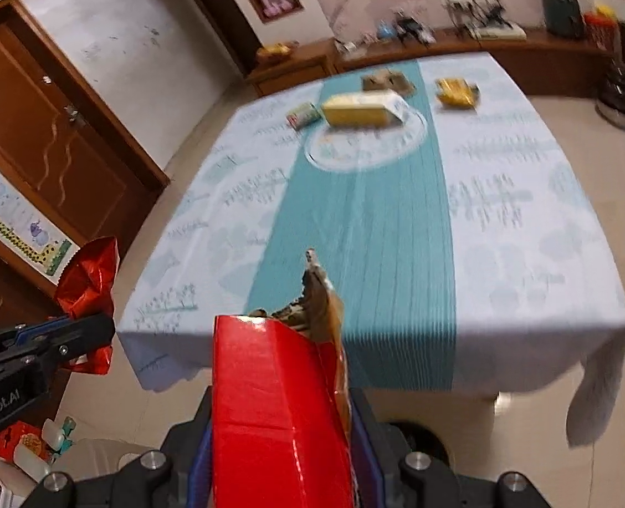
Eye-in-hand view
Input: What is the distance between the camera and the surface at (198, 98)?
A. 2.9 meters
B. 8.2 meters
C. 4.8 meters
Output: A.
Input: From the camera, how far is the surface at (97, 163)?
A. 2.0 meters
B. 4.3 meters
Output: A.
Input: Which is nearer to us in this shot, the surface at (86, 128) or the surface at (41, 174)?
A. the surface at (41, 174)
B. the surface at (86, 128)
Output: A.
Input: Is the distance from the camera to the surface at (421, 268) smaller than the distance from the camera to the surface at (120, 197)?
A. Yes
B. No
Output: A.
Input: What's the camera's distance to the surface at (569, 248)?
A. 0.3 meters
B. 0.5 meters
Output: A.
Input: Checking: how far is the surface at (97, 163) from the surface at (86, 128)?
A. 0.3 meters
B. 0.2 meters
Output: A.
